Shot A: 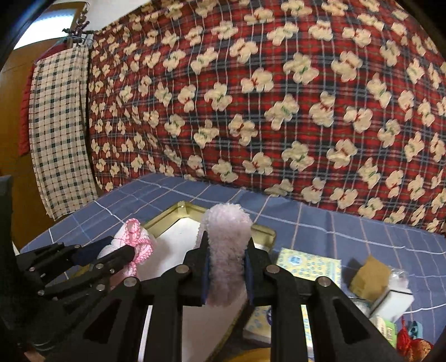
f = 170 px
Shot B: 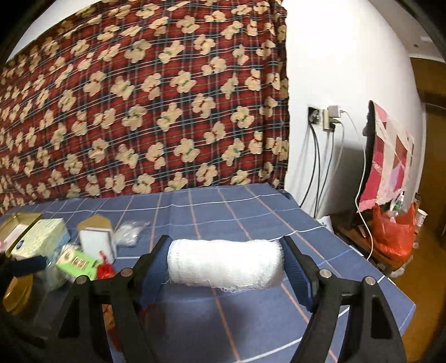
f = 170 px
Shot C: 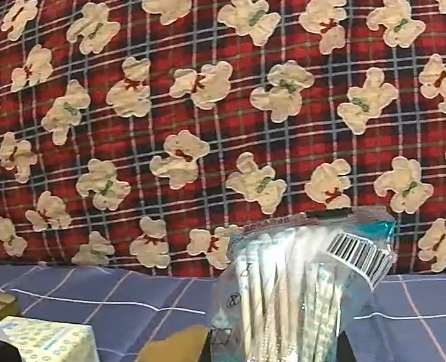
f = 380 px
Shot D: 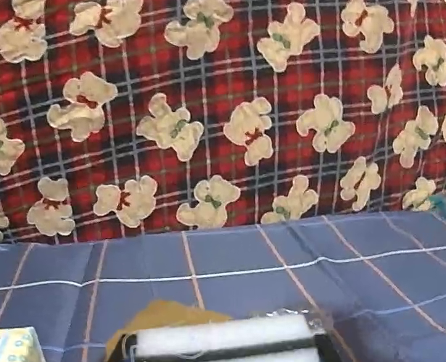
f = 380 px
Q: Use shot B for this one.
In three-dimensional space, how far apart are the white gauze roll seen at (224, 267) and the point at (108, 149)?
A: ~49.9 cm
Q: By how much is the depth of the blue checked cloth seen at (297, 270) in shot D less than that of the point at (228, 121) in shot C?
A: 10.6 cm
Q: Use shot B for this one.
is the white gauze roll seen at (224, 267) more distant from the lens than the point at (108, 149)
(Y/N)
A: N
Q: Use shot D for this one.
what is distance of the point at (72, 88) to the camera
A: ~36.4 cm
